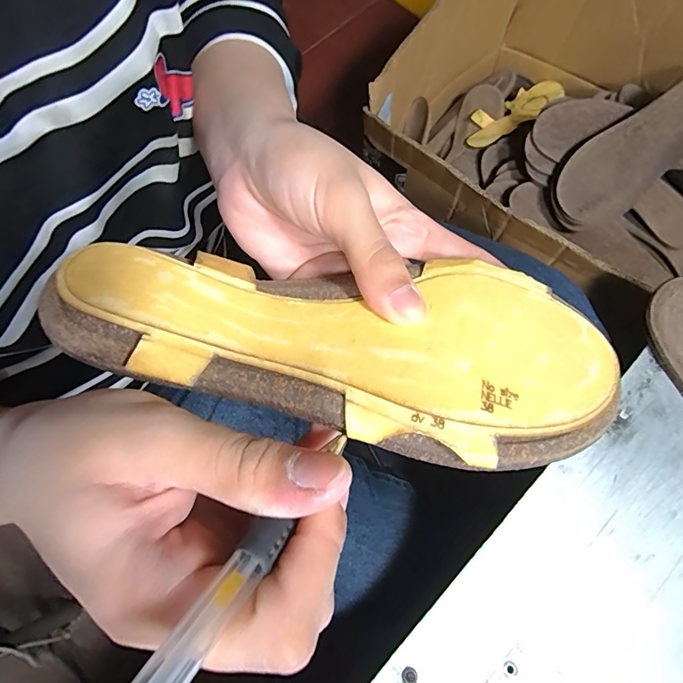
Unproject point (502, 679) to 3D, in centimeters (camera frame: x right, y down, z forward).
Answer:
(11.2, 23.5, 30.1)

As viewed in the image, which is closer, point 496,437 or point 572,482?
point 496,437

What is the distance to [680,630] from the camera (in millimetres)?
307

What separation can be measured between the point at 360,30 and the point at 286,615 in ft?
4.53

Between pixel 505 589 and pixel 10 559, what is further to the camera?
pixel 10 559

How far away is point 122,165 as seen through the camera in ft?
0.73

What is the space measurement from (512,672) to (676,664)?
4.48 inches

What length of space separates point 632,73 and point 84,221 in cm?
79.6

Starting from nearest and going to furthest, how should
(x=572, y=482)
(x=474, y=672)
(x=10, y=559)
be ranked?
1. (x=474, y=672)
2. (x=572, y=482)
3. (x=10, y=559)

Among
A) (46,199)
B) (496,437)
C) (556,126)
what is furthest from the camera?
(556,126)

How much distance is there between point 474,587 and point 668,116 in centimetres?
59.5

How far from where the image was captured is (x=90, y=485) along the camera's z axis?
115 mm

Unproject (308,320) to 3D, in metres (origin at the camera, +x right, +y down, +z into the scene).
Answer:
(-0.013, -0.008, 0.170)

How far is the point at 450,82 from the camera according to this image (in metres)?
0.71

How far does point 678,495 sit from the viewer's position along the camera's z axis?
331mm

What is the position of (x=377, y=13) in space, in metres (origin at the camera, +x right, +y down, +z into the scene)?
(0.094, -0.852, 1.123)

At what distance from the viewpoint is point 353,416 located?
0.15 m

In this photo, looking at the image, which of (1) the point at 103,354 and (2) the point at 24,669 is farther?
(2) the point at 24,669

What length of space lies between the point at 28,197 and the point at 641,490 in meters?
0.43

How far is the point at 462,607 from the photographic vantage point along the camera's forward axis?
0.31 meters

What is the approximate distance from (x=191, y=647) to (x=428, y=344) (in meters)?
0.11

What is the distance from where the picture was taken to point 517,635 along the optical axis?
1.012 ft

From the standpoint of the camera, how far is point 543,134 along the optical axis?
0.57 m
